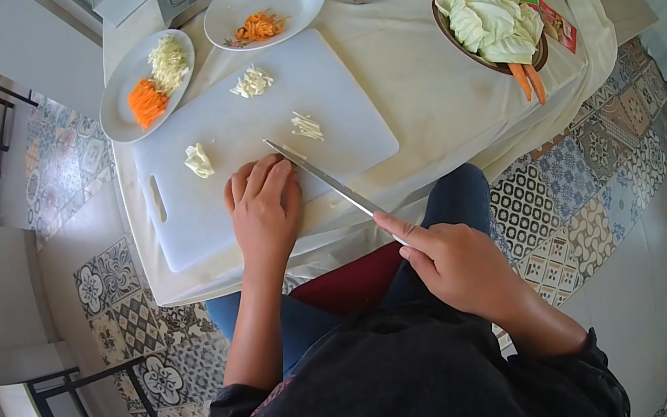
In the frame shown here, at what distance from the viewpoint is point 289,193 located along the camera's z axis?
0.34m

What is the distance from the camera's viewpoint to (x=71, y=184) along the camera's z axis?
4.342 feet

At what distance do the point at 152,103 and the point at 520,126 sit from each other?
2.239 feet

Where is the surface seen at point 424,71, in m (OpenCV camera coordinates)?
(0.129, -0.186, 0.360)

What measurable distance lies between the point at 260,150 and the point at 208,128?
93 millimetres

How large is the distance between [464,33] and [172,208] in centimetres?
46.3

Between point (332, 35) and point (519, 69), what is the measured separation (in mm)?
265

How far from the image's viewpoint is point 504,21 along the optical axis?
0.27 meters

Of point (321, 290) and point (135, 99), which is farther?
point (321, 290)

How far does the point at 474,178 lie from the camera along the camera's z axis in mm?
589

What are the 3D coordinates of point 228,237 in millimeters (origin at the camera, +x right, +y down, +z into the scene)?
(-135, 38, 360)

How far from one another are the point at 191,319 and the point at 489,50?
1340 mm

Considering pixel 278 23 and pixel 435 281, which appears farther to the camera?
pixel 278 23

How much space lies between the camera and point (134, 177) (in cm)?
39.1

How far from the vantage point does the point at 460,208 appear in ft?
1.80

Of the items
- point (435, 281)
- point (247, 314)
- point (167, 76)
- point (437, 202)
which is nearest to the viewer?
point (435, 281)

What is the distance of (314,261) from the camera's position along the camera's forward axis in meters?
1.03

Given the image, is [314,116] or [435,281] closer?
[435,281]

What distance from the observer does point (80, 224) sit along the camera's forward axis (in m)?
1.27

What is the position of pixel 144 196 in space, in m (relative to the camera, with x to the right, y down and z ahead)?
(-0.290, -0.018, 0.383)

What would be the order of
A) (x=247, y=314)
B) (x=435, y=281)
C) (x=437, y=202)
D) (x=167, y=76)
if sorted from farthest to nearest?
(x=437, y=202)
(x=167, y=76)
(x=247, y=314)
(x=435, y=281)

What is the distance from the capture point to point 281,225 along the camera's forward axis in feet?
1.05

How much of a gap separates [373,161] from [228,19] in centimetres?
34.1
